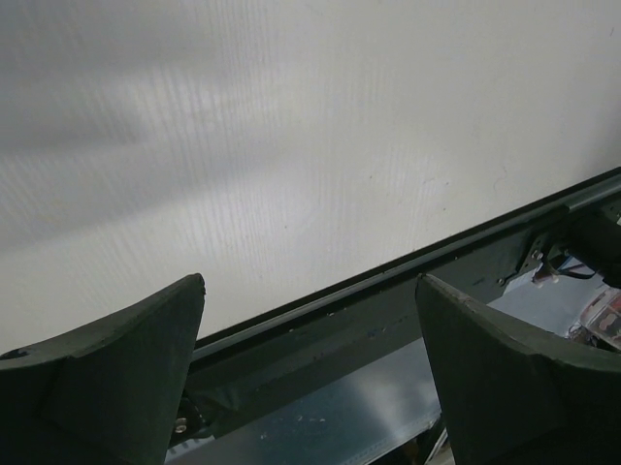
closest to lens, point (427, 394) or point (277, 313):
point (277, 313)
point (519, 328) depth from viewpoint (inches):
3.5
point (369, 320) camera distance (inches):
15.2
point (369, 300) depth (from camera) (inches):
14.3
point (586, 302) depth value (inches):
30.8
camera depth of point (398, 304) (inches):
15.6
